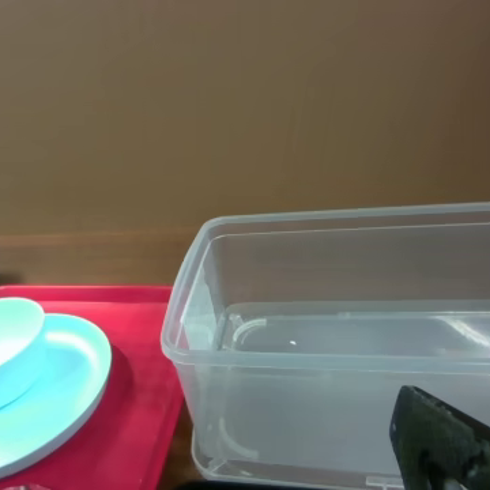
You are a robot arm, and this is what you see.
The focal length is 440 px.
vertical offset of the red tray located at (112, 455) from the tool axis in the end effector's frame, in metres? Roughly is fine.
down: 0.19
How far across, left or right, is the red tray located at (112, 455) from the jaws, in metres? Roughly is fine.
left: 0.05
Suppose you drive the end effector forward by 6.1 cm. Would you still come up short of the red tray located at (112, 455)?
Yes
